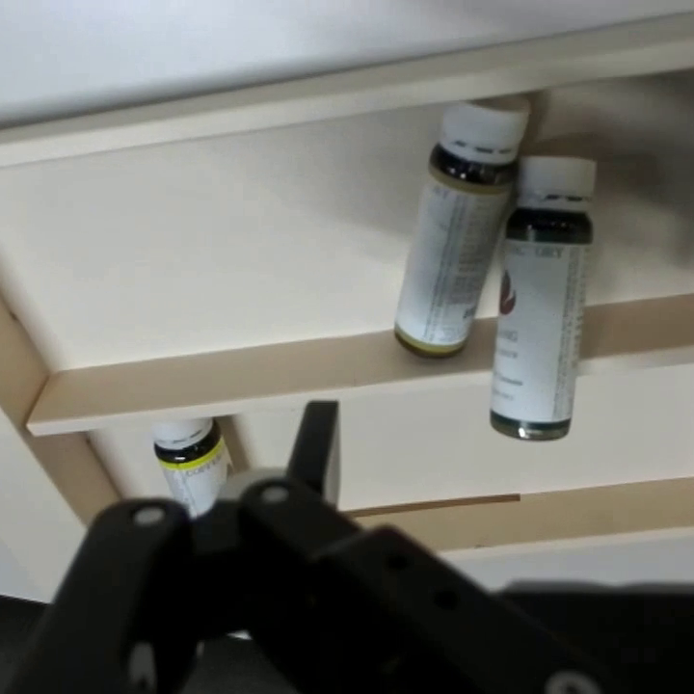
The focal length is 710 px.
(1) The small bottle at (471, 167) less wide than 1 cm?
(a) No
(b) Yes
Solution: a
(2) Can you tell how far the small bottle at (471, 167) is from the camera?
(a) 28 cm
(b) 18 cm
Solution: b
